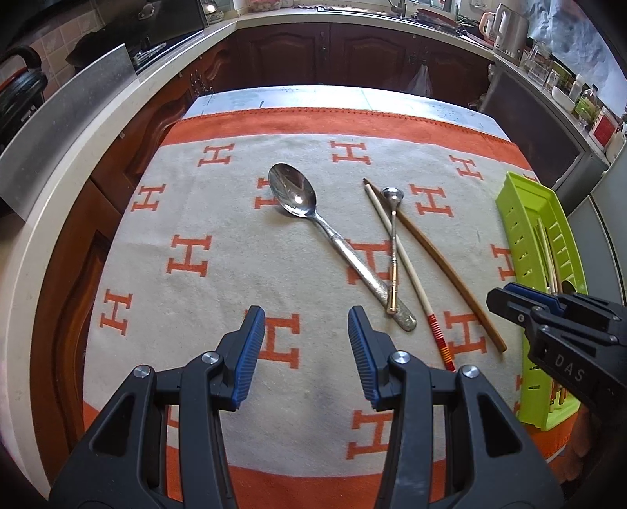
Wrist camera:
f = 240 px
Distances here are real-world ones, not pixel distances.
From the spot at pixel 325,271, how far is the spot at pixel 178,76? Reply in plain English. They're about 0.533 metres apart.
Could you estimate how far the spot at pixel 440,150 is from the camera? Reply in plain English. The depth is 0.293 metres.
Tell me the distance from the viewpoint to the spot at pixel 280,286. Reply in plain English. Estimated at 0.204 metres.
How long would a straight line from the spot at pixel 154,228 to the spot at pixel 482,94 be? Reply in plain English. Best guess: 1.306 metres.
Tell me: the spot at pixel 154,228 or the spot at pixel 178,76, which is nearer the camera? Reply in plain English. It's the spot at pixel 154,228.
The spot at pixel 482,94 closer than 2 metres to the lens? yes
